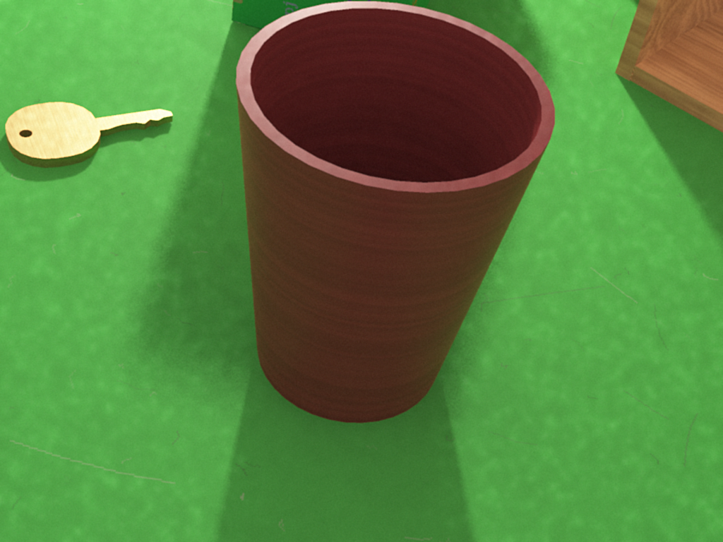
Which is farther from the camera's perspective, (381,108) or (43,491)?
(381,108)

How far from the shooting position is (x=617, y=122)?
40.6 centimetres

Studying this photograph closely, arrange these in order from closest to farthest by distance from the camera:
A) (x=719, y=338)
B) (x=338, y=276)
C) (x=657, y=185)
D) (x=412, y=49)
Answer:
(x=338, y=276), (x=412, y=49), (x=719, y=338), (x=657, y=185)

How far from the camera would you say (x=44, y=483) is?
26.9 cm

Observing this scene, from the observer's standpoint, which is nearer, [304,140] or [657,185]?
[304,140]

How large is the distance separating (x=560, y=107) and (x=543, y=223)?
2.56 inches

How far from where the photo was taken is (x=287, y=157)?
0.23 meters

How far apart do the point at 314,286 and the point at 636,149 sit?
0.592 ft

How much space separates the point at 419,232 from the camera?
0.777 ft

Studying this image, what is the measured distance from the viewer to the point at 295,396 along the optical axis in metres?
0.29

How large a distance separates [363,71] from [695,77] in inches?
7.29

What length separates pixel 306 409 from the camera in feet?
0.96

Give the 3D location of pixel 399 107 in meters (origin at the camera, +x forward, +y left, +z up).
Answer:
(0.290, -0.010, 0.041)

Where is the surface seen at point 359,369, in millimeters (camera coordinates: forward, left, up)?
(275, 1, -23)

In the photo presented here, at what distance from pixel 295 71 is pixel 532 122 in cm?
5.8

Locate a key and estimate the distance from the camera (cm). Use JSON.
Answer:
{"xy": [68, 132], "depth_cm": 35.6}

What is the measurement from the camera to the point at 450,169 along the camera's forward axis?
11.51 inches

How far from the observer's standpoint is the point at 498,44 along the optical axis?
0.885 ft
